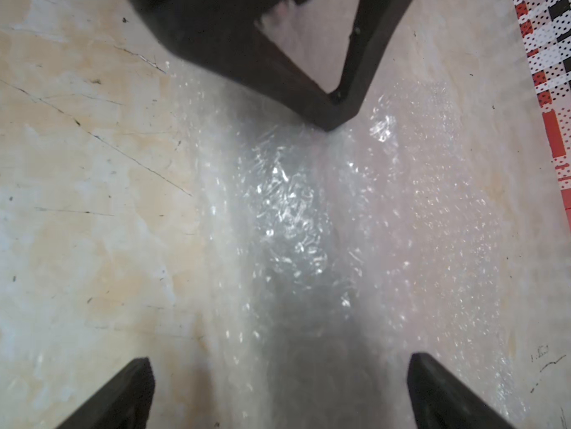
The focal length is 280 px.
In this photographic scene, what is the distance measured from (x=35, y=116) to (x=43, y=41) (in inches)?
1.58

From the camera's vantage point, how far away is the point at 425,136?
283 mm

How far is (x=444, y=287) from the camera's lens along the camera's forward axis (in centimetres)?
24.9

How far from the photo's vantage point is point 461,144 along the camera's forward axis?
1.019 feet

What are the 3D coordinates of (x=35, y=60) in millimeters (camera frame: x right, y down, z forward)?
(-127, -72, 139)

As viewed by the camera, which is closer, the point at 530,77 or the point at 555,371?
the point at 555,371

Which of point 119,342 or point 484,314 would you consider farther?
point 484,314

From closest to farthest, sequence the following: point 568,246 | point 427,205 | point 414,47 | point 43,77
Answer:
point 43,77, point 427,205, point 414,47, point 568,246

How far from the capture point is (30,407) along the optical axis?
0.112 metres

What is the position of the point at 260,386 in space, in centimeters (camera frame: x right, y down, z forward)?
(-1.5, 9.4, 16.0)

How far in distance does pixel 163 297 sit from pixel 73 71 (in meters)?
0.122

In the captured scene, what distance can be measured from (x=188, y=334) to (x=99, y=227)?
2.73 inches

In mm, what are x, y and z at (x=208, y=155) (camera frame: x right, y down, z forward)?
(-48, -34, 172)

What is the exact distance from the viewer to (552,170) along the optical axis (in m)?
0.407

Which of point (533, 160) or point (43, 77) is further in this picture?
point (533, 160)

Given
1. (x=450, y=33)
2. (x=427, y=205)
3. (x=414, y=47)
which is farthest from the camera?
(x=450, y=33)

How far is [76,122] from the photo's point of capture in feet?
0.465

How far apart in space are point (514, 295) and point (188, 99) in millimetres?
366

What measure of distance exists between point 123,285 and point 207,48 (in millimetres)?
119

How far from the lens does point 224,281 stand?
0.162 m

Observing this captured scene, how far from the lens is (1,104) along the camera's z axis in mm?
129

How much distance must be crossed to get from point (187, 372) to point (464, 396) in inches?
4.95

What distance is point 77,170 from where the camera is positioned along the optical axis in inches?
5.41
